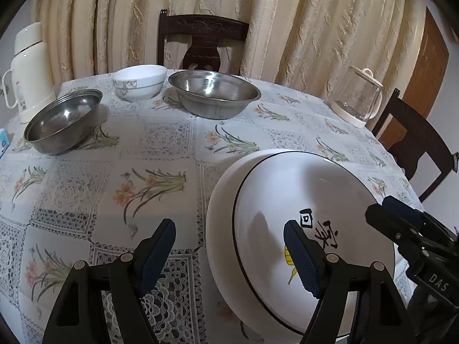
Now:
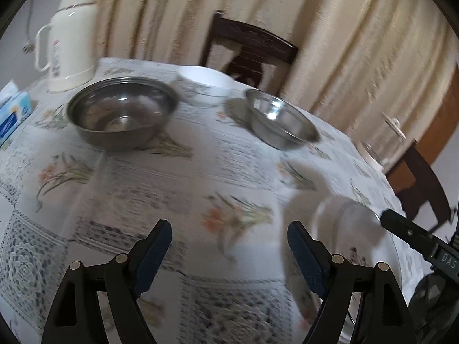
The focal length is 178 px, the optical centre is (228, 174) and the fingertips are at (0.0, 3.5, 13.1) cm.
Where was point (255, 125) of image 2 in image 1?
[184, 102]
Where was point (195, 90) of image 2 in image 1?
[125, 87]
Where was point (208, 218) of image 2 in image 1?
[120, 192]
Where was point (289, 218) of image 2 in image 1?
[209, 183]
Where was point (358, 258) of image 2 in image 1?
[316, 223]
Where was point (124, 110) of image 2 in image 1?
[69, 122]
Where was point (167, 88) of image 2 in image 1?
[95, 93]
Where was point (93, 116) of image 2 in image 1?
[45, 133]
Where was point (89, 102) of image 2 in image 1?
[42, 123]
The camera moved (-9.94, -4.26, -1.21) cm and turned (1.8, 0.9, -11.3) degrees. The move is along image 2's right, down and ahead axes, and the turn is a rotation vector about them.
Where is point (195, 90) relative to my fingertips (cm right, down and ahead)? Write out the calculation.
Match in image 1: (125, 87)
Lens distortion: too large to triangulate
Depth by eye: about 26.6 cm
Right of the camera: about -5.5 cm
Down from the camera: about -13.8 cm
From the fingertips = (right, down, depth) - fingertips = (-5.5, -13.8, 26.6) - (0.0, 3.5, 13.1) = (-5.5, -17.3, 13.5) cm
Is that point where the fingertips would close? no
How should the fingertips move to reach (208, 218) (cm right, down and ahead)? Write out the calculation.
Match in image 1: (120, 192)
Lens distortion: too large to triangulate
Depth by eye: about 17.2 cm
Right of the camera: about -1.9 cm
Down from the camera: about 4.4 cm
From the fingertips = (right, down, depth) - fingertips = (-1.9, 4.4, 17.2) - (0.0, 3.5, 13.1) = (-1.9, 0.9, 4.1) cm
Is that point where the fingertips would close? no
